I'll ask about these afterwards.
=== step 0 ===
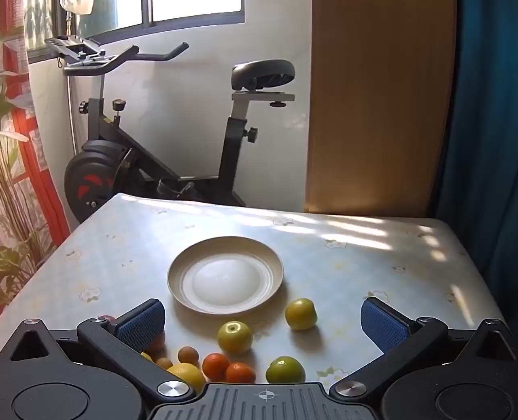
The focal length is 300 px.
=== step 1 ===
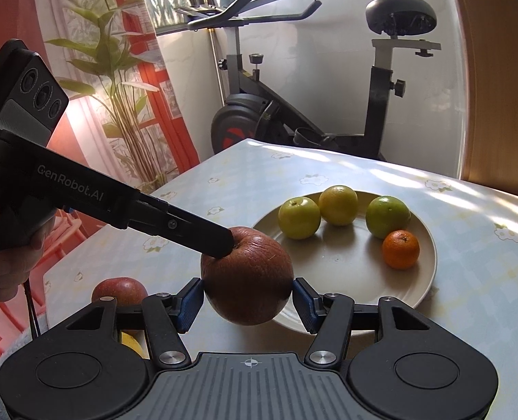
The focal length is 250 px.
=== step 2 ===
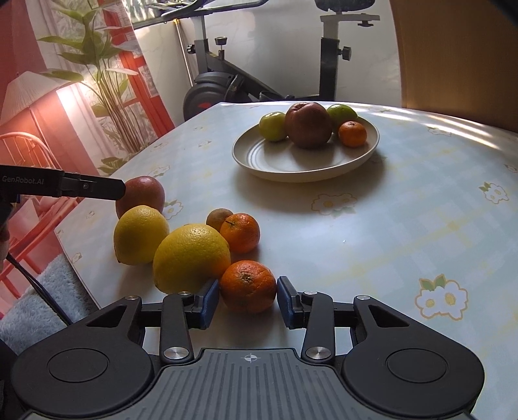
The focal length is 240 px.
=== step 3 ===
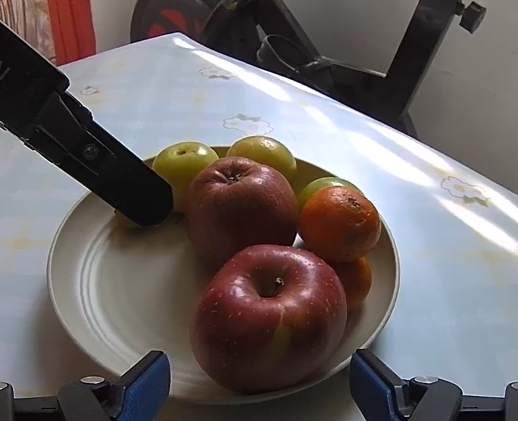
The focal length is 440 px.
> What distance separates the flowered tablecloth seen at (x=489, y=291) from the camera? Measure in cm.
The depth at the flowered tablecloth seen at (x=489, y=291) is 26.2 cm.
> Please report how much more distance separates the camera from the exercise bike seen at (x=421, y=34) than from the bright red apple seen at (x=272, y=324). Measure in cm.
Measured from the camera, the exercise bike seen at (x=421, y=34) sits behind the bright red apple seen at (x=272, y=324) by 52.7 cm.
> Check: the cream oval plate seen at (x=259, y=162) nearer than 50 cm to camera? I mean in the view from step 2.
Yes.
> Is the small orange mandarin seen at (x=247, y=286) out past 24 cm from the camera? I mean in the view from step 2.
No.
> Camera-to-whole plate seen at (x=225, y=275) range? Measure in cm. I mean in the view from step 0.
The whole plate seen at (x=225, y=275) appears at a camera distance of 52.4 cm.
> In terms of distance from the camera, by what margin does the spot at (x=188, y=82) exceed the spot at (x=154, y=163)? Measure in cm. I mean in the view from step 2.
The spot at (x=188, y=82) is more remote from the camera than the spot at (x=154, y=163) by 81.3 cm.
